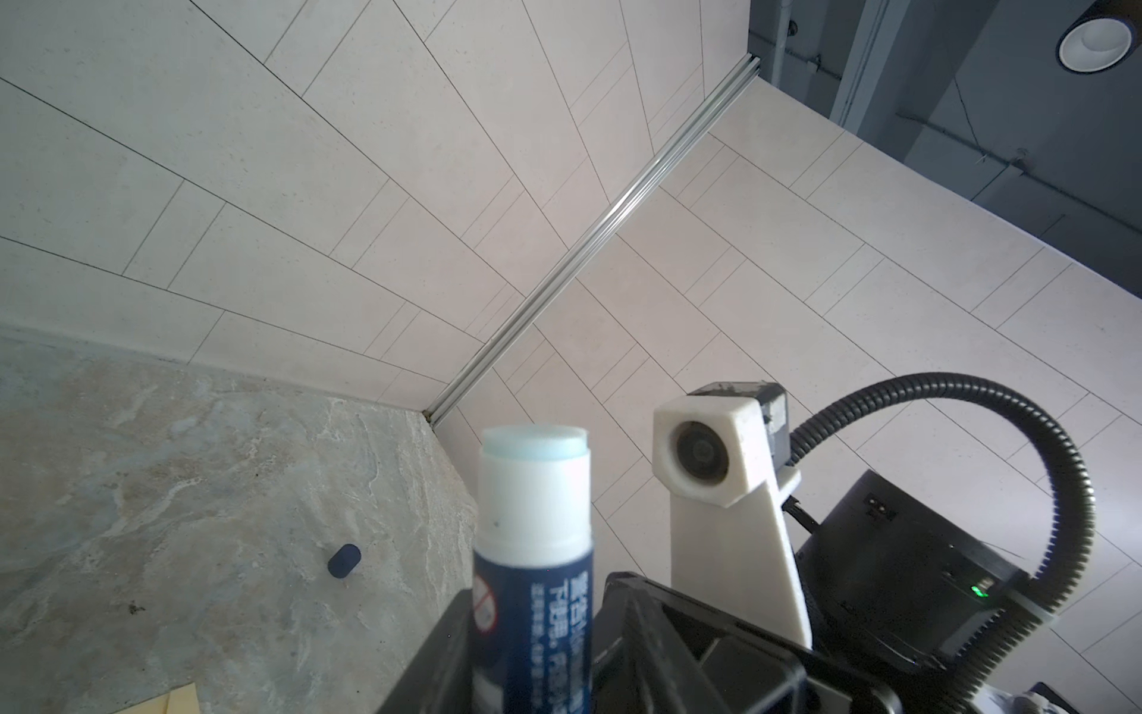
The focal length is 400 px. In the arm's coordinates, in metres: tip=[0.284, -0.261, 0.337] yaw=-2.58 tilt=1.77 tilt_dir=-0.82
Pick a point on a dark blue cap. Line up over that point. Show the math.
Dark blue cap: at (344, 560)
Going straight down, the gripper lands: below the image
Gap right in the image ≈ -0.029 m
Gap up in the image ≈ 0.323 m
Image right, in the arm's axes = (cos(yaw), sin(yaw)) = (cos(-2.58), sin(-2.58)) = (-0.846, -0.533)
Image up, in the arm's axes = (-sin(yaw), cos(yaw)) = (0.533, -0.846)
Move = gap right * image right + gap up * image up = -0.029 * (-0.846, -0.533) + 0.323 * (0.533, -0.846) = (0.197, -0.258) m
Target = tip + move = (0.284, -0.261) + (0.197, -0.258) = (0.481, -0.519) m
Distance to move = sqrt(0.197^2 + (-0.258)^2) = 0.325 m
Lined up before the move (within 0.02 m)? 0.325 >= 0.02, so no
